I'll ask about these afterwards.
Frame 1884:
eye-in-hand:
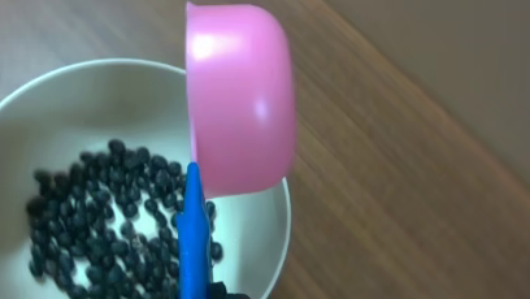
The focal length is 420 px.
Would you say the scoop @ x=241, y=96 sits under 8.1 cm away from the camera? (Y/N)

N

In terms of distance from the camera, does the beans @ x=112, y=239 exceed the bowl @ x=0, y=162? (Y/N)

Y

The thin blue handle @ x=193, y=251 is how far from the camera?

Close to 8.5 cm.

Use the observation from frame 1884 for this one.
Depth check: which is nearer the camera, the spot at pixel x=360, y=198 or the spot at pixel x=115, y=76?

The spot at pixel x=115, y=76.

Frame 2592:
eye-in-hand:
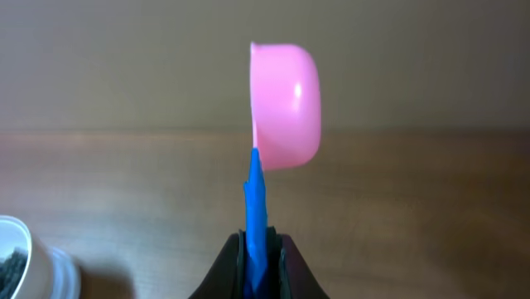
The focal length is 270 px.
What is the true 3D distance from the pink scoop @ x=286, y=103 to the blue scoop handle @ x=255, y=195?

I'd say 5.0 cm.

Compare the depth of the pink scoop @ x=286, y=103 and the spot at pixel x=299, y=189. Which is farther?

I think the spot at pixel x=299, y=189.

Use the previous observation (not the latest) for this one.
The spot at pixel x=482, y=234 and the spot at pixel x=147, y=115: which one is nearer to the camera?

It looks like the spot at pixel x=147, y=115 is nearer.

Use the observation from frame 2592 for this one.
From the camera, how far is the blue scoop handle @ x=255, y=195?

That's 8.7 cm.

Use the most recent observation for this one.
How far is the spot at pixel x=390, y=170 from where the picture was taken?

Close to 40.2 cm.

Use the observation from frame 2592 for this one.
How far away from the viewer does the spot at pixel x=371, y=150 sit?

43.1 cm from the camera.

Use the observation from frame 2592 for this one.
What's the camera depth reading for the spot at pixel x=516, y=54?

Close to 33.8 cm.

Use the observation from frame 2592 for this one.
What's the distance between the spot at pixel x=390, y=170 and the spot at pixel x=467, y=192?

Best guess: 9.8 cm.

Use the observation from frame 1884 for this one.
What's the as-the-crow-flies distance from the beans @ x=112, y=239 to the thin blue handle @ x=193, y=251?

They're about 17.9 cm apart.

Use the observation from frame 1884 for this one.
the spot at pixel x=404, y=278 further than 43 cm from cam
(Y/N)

N

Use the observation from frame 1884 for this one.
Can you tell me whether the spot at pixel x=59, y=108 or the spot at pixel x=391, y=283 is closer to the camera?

The nearer one is the spot at pixel x=59, y=108.

